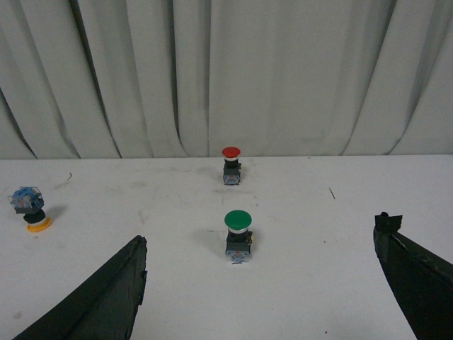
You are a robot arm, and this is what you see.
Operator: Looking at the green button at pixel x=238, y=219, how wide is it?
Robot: Best guess: 3.2 centimeters.
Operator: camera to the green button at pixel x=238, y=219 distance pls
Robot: 39.6 centimeters from the camera.
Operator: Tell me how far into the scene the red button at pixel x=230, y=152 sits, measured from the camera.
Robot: That's 57.6 centimeters.
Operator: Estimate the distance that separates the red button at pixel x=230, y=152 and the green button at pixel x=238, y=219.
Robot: Straight line: 21.0 centimeters.
